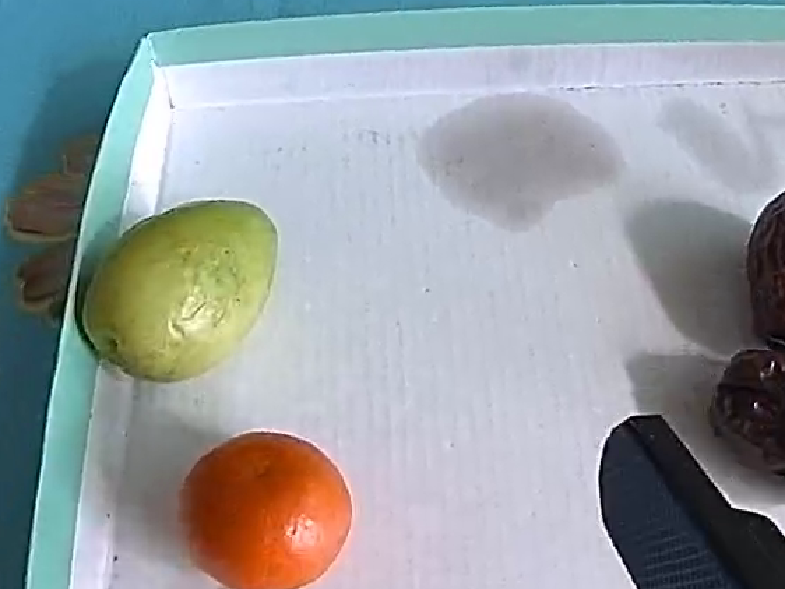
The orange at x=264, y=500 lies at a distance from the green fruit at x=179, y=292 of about 5.1 centimeters.
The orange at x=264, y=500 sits 16.1 centimeters from the camera.
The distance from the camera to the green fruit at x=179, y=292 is 18.9 centimeters.
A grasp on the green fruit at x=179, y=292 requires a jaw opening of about 3.7 centimeters.
